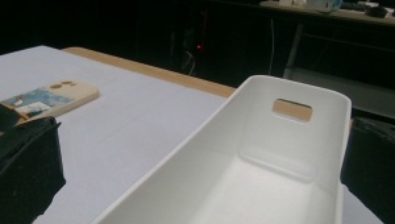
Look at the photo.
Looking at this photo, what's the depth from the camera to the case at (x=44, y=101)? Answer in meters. 0.39m
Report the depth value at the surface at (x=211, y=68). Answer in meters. 2.06m
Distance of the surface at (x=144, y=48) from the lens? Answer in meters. 1.64m
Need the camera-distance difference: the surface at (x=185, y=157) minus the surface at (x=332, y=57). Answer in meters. -1.57m
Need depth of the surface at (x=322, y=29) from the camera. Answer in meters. 1.71m
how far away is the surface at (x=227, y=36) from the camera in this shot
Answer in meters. 1.85m
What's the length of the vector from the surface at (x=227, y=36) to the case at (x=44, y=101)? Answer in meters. 1.58m
